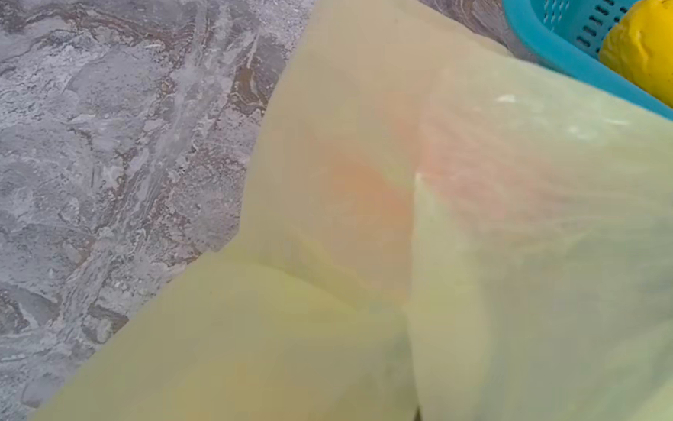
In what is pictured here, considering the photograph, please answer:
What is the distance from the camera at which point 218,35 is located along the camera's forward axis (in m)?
0.352

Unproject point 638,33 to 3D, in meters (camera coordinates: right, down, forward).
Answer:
(0.172, -0.093, 0.256)

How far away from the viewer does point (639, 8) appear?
0.256 meters

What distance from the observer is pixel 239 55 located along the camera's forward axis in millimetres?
348

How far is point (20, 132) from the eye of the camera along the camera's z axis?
1.186 feet

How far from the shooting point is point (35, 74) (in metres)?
0.366

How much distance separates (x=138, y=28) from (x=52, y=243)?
0.132 metres

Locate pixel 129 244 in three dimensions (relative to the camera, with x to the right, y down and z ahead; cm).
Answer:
(-11.6, 1.5, 34.1)

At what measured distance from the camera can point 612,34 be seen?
0.270 metres

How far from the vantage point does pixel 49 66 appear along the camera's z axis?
1.198 ft

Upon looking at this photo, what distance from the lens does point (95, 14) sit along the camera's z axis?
14.41 inches

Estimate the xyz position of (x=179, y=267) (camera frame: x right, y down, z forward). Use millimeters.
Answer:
(-86, 28, 335)

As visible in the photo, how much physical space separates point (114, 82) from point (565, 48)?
280 mm

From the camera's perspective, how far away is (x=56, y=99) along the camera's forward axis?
1.185 feet

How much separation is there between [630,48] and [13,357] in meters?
0.382
